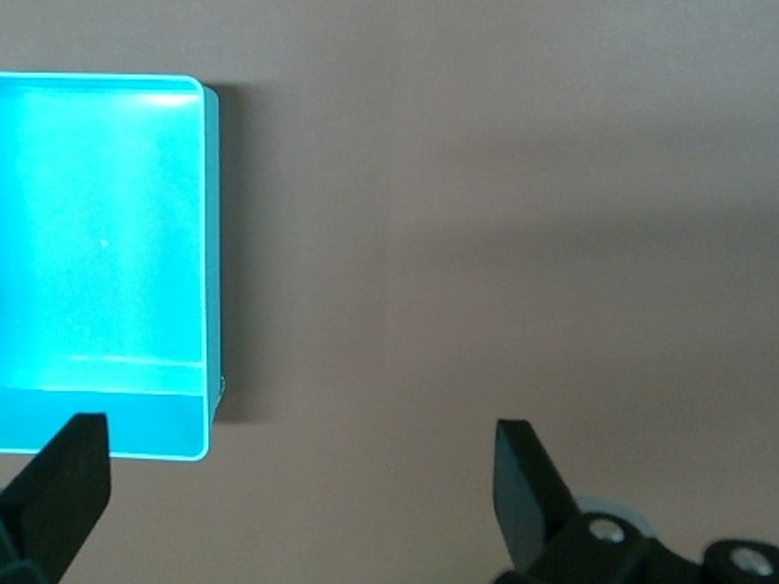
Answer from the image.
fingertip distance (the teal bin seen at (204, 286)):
39 cm
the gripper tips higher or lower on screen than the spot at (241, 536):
higher
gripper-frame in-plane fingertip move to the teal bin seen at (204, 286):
11 cm left / 4 cm down
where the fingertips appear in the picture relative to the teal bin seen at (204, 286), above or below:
below
